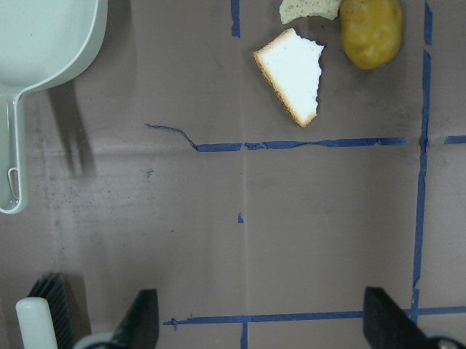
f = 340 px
Compared with the spot now at the image centre, does the pale green dustpan slip out of the picture later or earlier when the camera turns right?
Earlier
Which image direction, left or right, takes a centred tool toward the handle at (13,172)?
Left
If the gripper moved a little to the left in this view, would it get closer to the handle?
Yes
Which side edge of the image, right or left, would the pale green dustpan reach if pushed sideways along the longest route out?
Right
